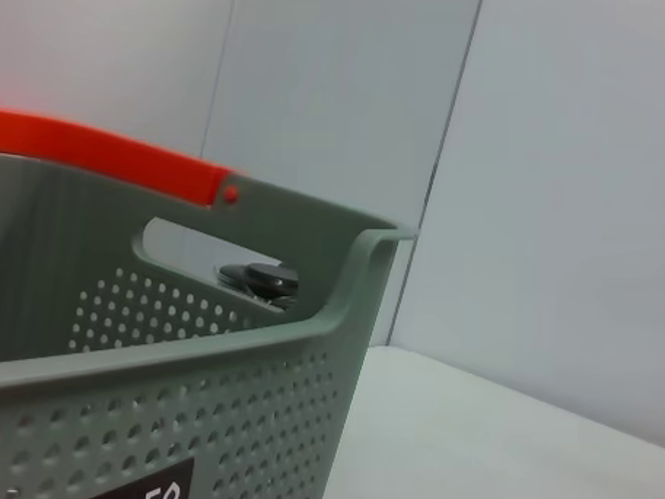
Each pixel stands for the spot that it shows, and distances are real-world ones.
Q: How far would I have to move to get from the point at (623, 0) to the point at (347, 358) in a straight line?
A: approx. 641 mm
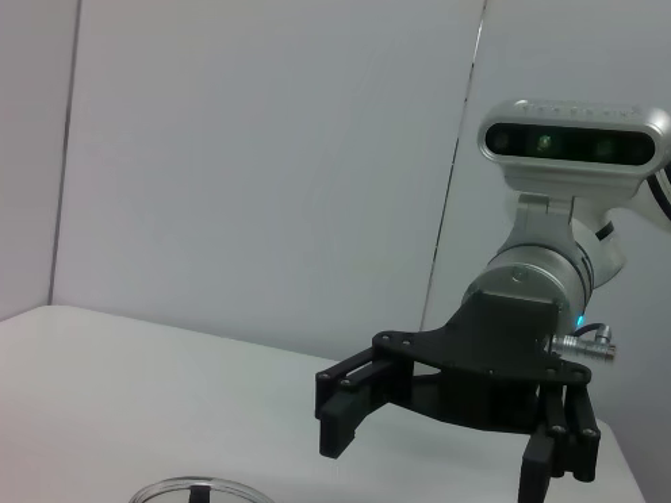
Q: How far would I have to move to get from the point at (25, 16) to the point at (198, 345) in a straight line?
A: approx. 340 mm
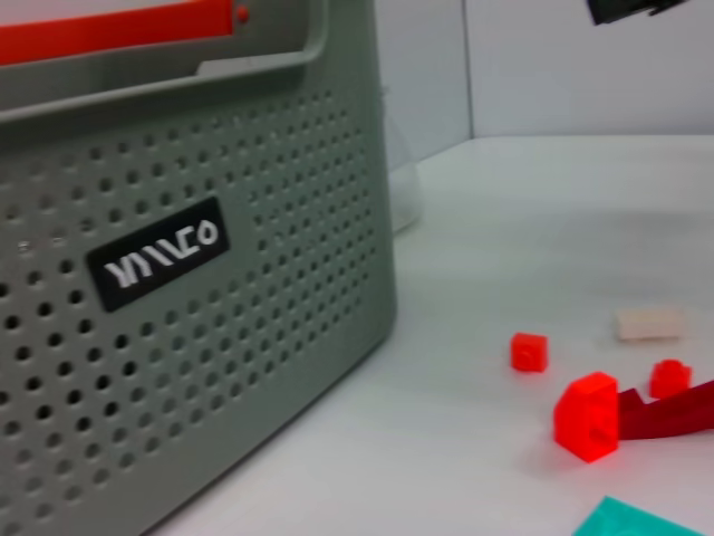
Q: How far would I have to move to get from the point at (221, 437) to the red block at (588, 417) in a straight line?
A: approx. 142 mm
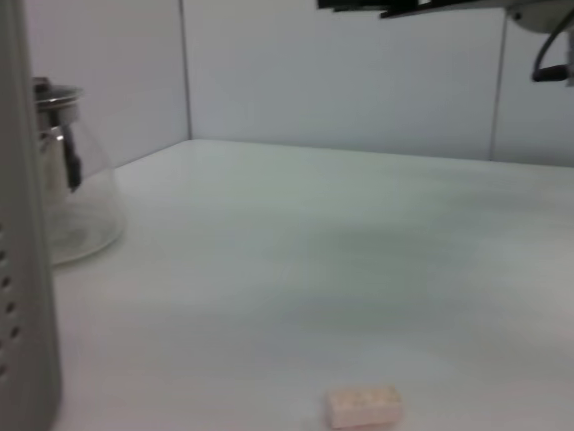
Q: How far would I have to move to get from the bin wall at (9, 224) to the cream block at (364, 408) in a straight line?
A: approx. 161 mm
